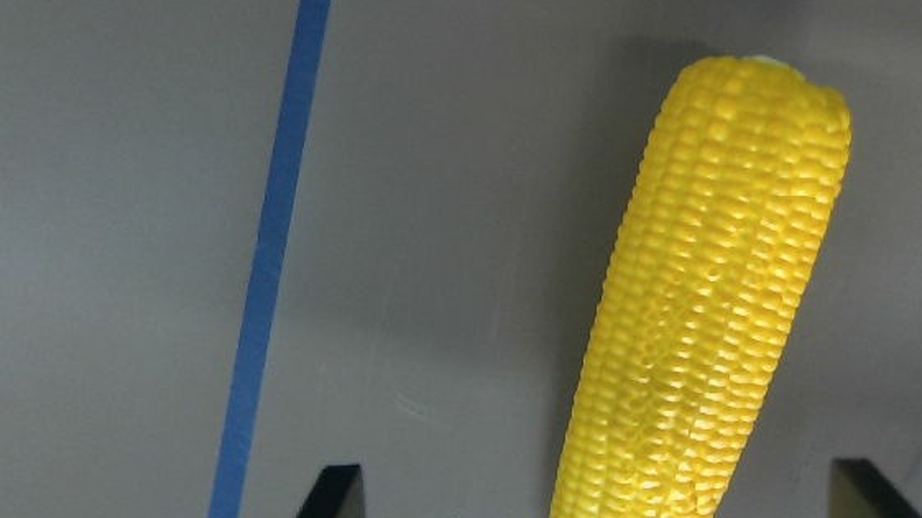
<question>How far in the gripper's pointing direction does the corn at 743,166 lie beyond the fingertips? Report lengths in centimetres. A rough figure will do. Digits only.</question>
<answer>3</answer>
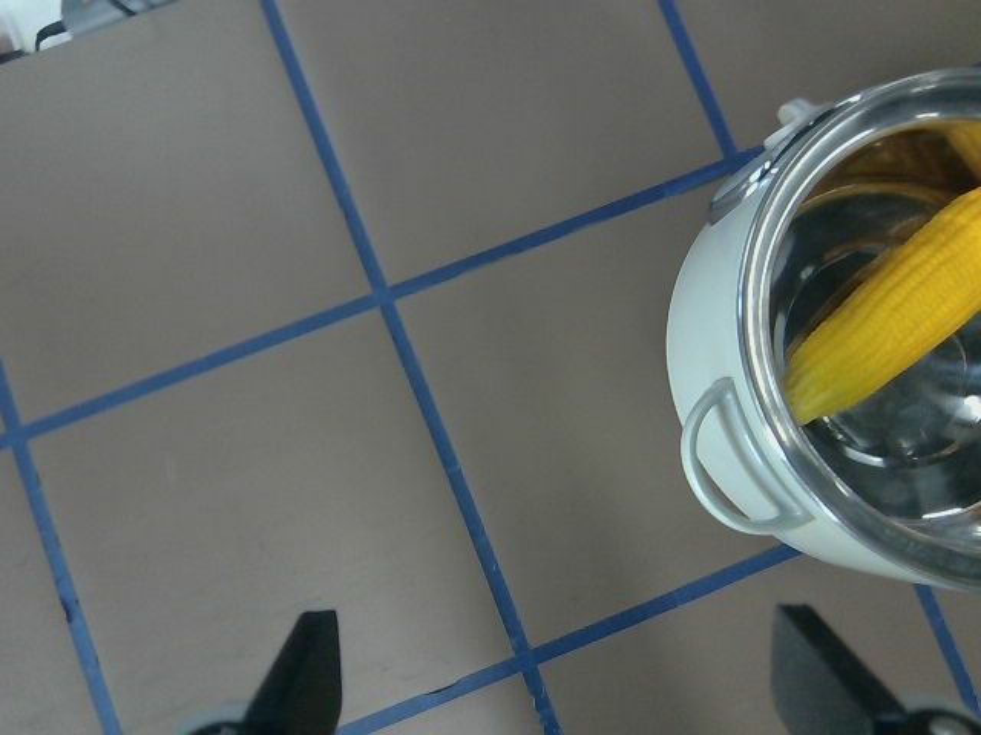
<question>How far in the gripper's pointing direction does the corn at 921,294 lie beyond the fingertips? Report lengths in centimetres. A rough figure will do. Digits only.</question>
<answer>20</answer>
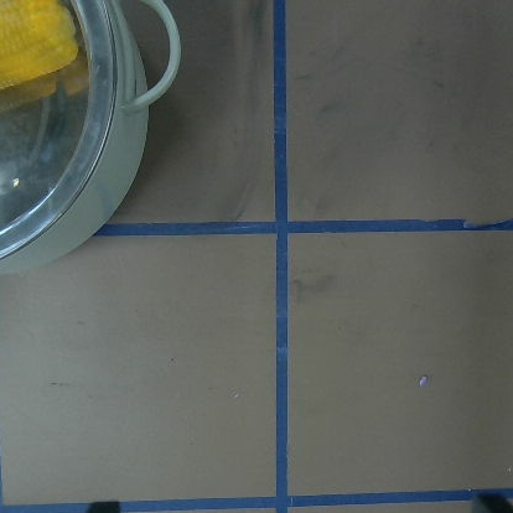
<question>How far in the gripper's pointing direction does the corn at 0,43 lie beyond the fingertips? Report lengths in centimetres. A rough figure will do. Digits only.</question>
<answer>22</answer>
